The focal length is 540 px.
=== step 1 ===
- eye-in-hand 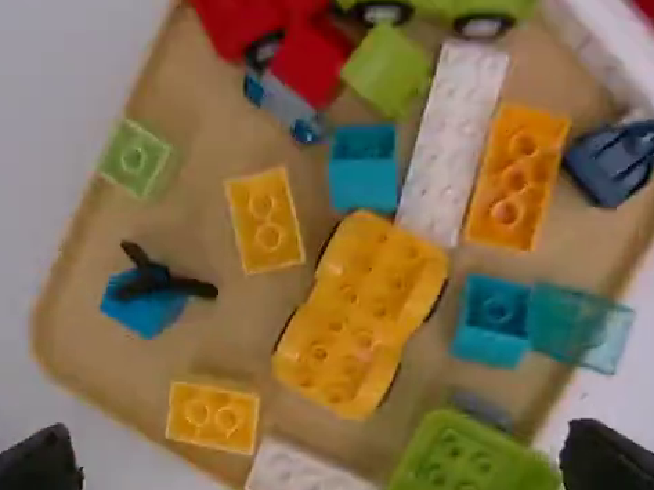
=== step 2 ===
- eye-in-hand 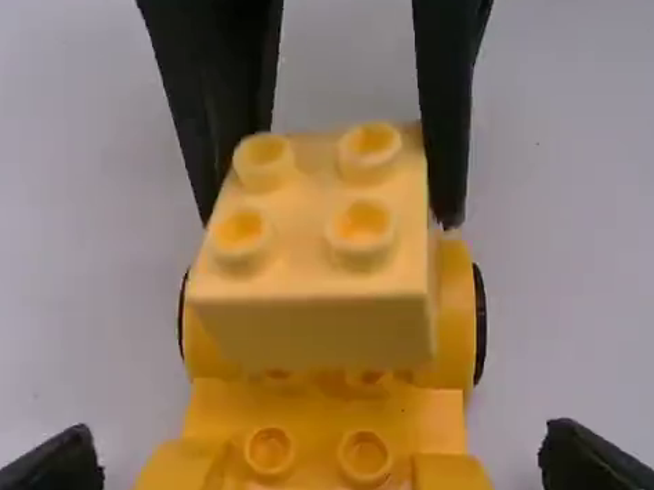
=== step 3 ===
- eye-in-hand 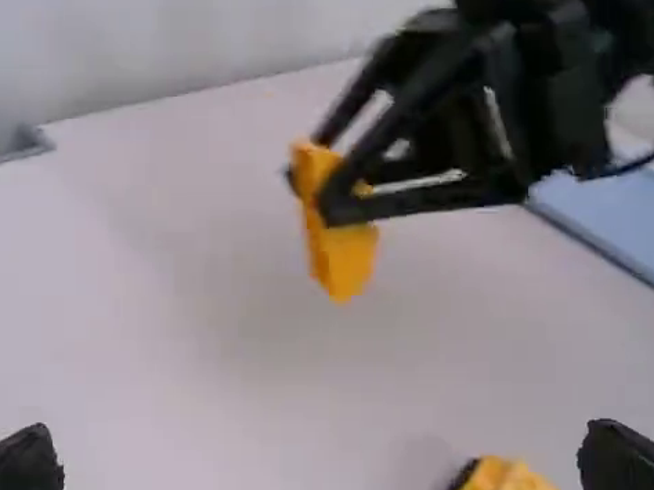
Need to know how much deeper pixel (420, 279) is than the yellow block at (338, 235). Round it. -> Around 18 cm, I think.
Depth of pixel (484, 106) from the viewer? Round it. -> Roughly 19 cm from the viewpoint.
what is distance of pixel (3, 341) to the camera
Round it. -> The camera is 25 cm from pixel (3, 341).
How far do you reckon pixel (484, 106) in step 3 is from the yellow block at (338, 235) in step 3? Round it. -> Somewhere around 7 cm.
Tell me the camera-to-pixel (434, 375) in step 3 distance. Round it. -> It's roughly 33 cm from the lens.
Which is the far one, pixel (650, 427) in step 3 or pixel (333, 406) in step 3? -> Pixel (650, 427) in step 3, I'd say.
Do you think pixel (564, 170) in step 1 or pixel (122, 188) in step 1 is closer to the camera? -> That's pixel (564, 170) in step 1.
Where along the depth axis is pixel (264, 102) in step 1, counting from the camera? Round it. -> Around 28 cm.
